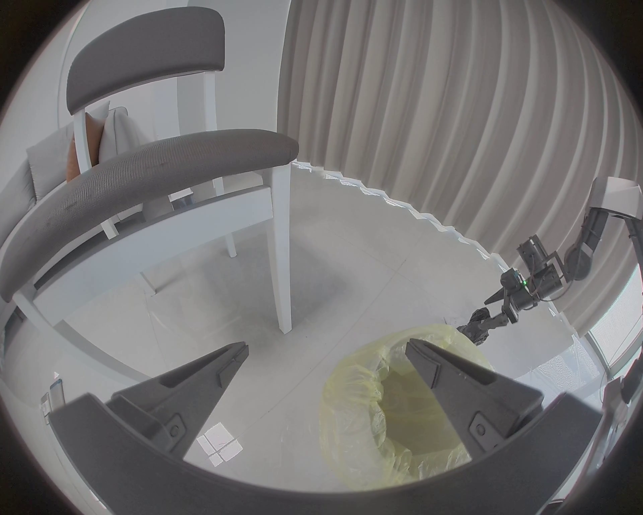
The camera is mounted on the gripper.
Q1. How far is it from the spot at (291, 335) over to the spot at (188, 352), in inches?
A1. 12

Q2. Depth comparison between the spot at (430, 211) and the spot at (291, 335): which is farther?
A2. spot at (430, 211)

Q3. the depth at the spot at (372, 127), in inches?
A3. 42

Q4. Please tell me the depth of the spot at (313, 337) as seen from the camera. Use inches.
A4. 18

